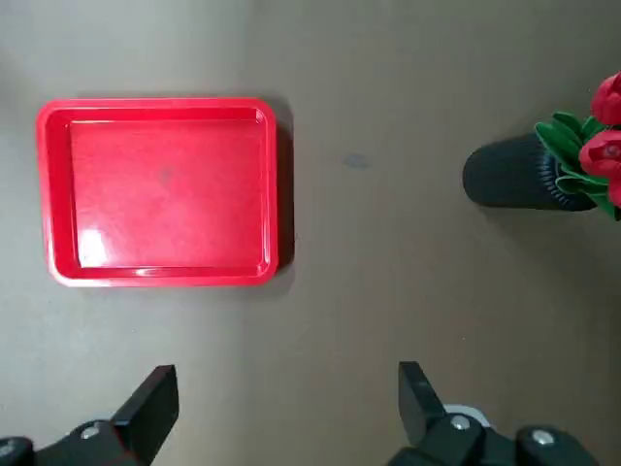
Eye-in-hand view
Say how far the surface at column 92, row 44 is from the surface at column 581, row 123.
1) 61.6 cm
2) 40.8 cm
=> 1
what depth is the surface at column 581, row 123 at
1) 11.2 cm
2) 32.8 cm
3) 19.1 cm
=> 2
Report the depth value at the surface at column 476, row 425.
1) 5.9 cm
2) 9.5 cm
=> 2
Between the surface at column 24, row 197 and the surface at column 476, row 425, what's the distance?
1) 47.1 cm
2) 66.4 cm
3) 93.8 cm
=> 2
